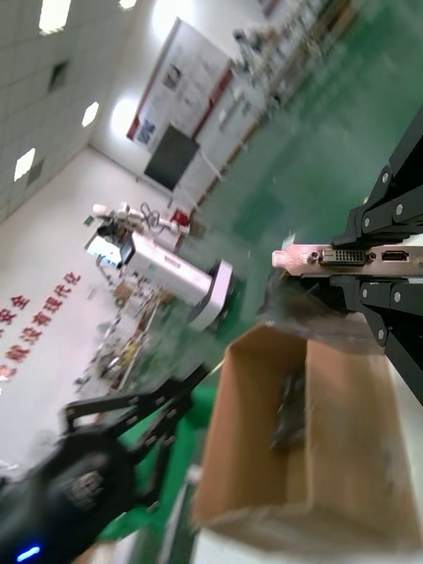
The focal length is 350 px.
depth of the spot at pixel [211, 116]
22.8 feet

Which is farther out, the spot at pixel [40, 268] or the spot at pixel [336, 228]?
the spot at pixel [40, 268]

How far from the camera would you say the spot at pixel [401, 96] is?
8.4 feet

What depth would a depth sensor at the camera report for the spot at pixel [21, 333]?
20.8 feet

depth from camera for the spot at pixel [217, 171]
24.5 feet

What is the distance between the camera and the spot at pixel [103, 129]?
25.4 feet

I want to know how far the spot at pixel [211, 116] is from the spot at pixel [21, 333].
18.3 feet

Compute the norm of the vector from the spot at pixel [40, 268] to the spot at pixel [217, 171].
13.7 feet

